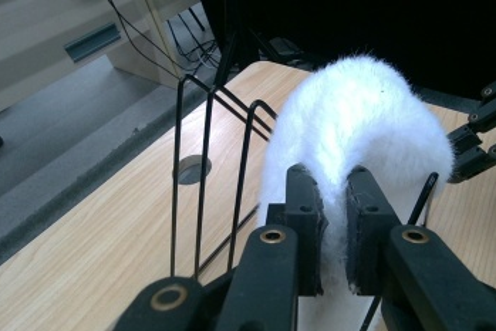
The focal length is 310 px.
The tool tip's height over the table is 18.4 centimetres.
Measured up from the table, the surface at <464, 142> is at 10.0 centimetres.
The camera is 27.6 centimetres above the table.
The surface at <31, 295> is 0.0 centimetres above the table.
